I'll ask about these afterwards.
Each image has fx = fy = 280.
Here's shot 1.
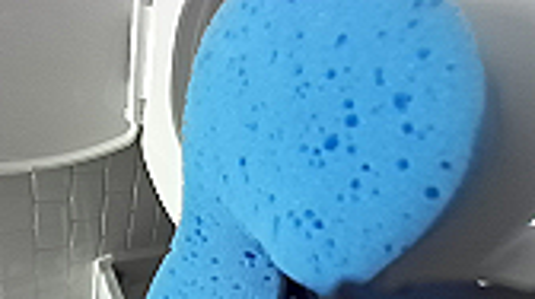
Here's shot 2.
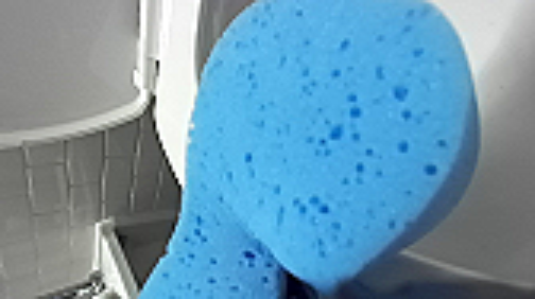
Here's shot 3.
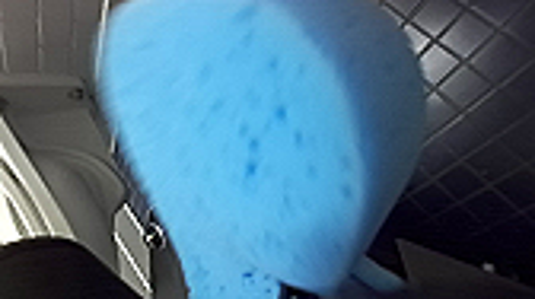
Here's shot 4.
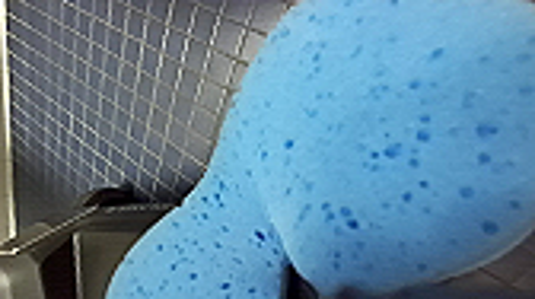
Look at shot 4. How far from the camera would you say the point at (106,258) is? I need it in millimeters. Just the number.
345
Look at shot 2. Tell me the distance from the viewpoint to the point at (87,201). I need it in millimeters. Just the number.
758
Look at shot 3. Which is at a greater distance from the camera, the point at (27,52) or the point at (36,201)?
point at (27,52)
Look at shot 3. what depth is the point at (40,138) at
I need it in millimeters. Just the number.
805
